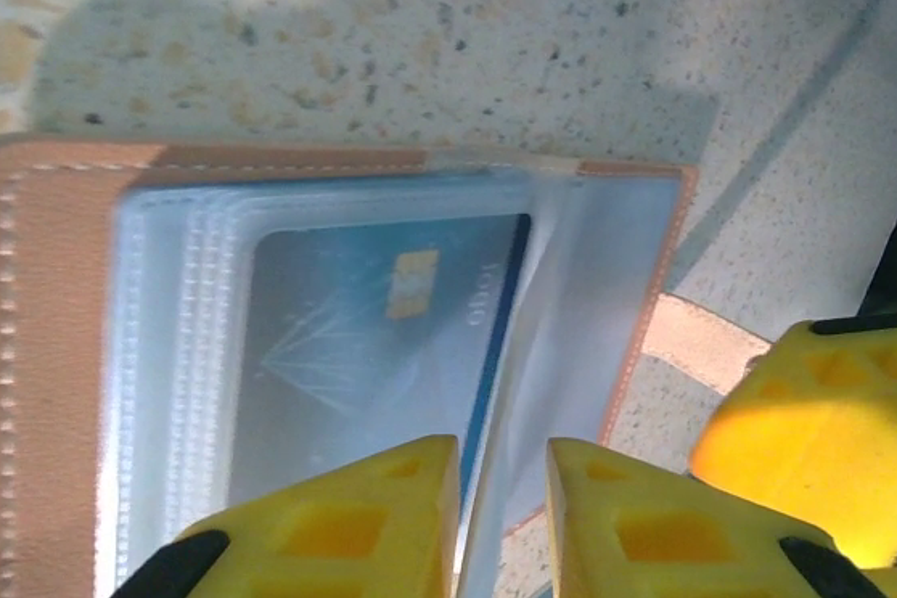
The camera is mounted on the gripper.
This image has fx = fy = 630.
**Would the open card holder @ x=42, y=339 sit on the left once the photo is rotated through 180 degrees?**
no

**Suppose you stand behind the camera facing the same way. Which shoulder, right or left, is the open card holder @ x=42, y=339 closer to?**
left

